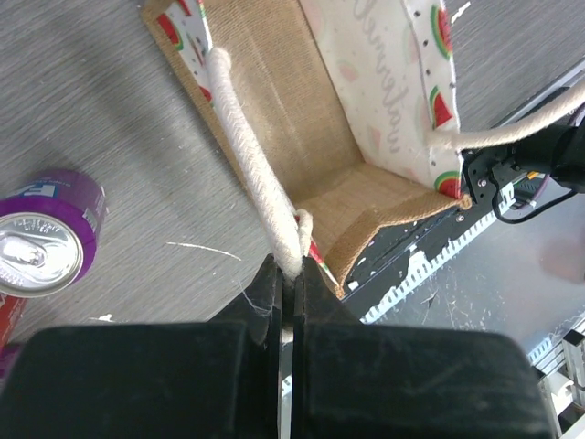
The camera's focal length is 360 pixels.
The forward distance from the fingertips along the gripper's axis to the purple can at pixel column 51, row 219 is five centimetres.
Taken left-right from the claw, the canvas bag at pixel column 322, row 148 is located three centimetres right.
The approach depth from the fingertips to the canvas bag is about twenty-one centimetres.
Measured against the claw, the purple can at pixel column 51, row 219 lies left.
